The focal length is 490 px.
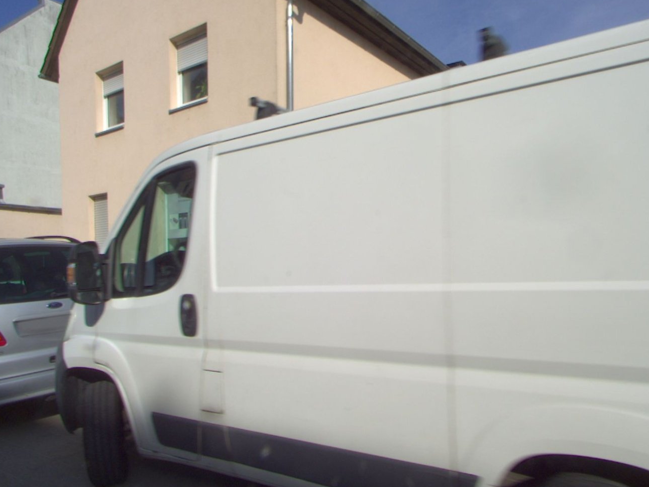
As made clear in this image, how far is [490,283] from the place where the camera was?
5.88 feet

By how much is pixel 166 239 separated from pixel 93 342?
42.4 inches

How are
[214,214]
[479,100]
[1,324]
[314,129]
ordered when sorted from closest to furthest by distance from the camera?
[479,100] < [314,129] < [214,214] < [1,324]

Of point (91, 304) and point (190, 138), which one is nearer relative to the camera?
point (190, 138)

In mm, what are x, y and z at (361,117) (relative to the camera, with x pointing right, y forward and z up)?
(158, 2141, 516)

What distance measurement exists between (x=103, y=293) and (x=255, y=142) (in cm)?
143

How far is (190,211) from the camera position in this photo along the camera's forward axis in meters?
2.73

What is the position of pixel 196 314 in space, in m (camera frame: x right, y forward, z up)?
(-0.67, 2.58, -0.36)

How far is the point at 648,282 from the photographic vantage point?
4.93 feet

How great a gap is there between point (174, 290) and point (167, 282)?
67 millimetres

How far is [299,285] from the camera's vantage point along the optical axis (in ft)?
7.50

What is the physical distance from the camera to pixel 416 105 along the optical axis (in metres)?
2.01

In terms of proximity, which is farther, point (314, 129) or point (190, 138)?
point (190, 138)

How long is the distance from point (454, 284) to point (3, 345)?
4.27 metres

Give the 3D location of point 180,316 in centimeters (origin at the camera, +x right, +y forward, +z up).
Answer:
(-79, 271, -39)

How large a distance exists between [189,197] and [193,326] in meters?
0.66

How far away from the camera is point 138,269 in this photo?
304 centimetres

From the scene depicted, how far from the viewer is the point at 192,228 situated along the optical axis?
8.68 ft

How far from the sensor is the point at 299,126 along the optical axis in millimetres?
2329

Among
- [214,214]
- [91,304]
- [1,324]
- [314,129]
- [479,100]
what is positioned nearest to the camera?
[479,100]

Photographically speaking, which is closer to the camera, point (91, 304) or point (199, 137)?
point (199, 137)

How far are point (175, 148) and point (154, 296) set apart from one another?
820 mm

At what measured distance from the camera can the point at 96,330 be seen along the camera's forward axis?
10.5ft
